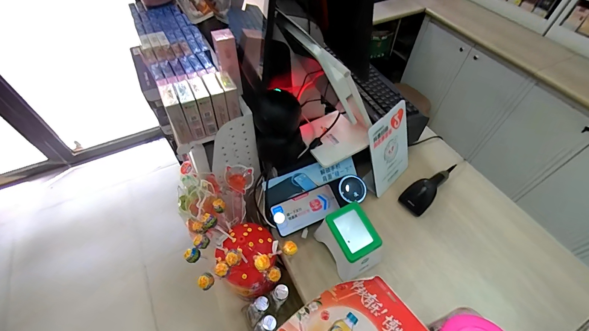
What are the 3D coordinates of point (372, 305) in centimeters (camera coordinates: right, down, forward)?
(10.9, 19.7, 38.7)

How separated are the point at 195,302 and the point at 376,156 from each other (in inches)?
63.57

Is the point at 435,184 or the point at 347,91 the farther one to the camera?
the point at 435,184

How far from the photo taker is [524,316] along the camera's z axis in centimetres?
54.9

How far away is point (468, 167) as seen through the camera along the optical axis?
0.78m

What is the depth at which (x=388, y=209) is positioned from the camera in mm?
701

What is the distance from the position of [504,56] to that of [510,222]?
3.019 ft

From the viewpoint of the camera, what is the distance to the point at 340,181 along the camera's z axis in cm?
66.7

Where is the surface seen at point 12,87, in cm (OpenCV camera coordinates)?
(-157.2, -43.7, 153.8)

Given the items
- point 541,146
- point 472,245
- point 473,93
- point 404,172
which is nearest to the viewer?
point 472,245

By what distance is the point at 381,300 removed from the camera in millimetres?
387

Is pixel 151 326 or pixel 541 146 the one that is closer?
pixel 541 146

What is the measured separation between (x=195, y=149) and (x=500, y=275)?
70.0cm

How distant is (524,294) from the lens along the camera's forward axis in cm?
56.9

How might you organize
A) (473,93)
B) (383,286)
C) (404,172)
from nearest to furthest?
(383,286) < (404,172) < (473,93)

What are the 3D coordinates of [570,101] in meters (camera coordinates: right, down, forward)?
(1.076, -0.249, 1.078)

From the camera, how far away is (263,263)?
0.46 meters

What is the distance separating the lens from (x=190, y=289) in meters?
1.70

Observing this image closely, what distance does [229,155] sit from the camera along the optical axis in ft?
1.98

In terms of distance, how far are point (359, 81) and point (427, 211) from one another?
15.45 inches

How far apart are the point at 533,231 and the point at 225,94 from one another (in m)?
0.76

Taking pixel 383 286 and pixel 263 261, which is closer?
pixel 383 286

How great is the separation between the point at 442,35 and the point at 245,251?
1.50m
